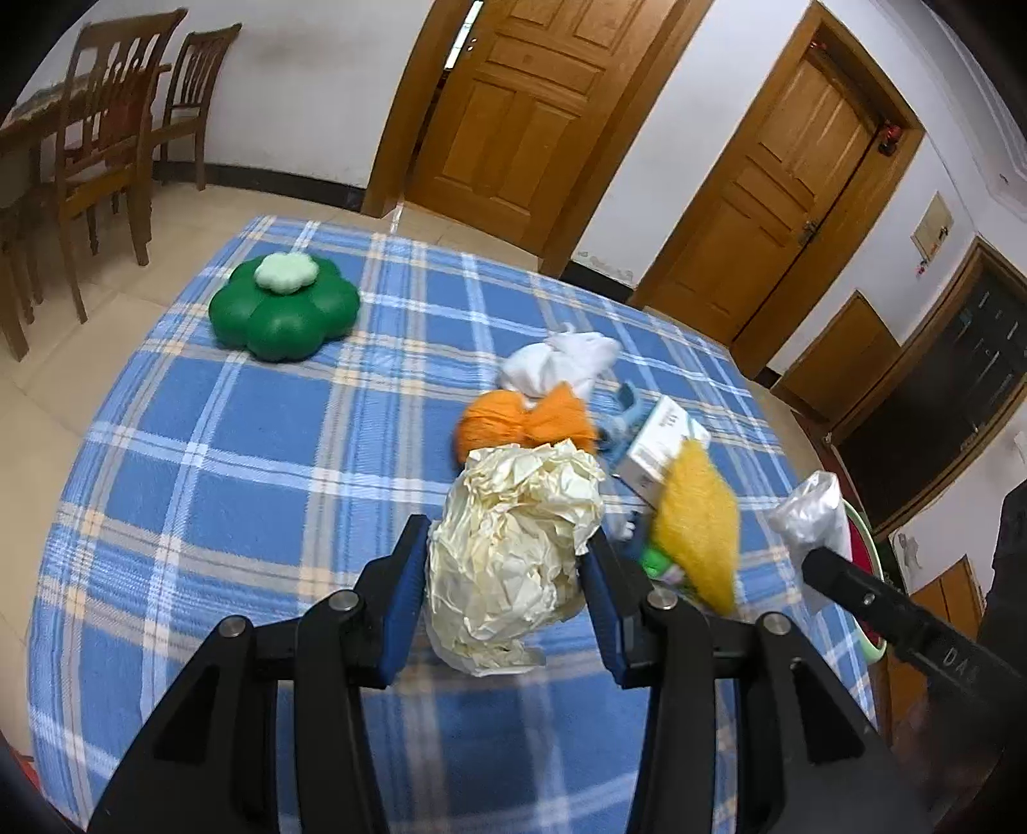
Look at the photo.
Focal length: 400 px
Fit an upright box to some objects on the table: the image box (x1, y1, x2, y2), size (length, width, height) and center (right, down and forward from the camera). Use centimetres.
1. white cloth: [426, 440, 604, 676]; [5.4, 4.1, 8.4]; [-1.0, 5.3, 11.4] cm

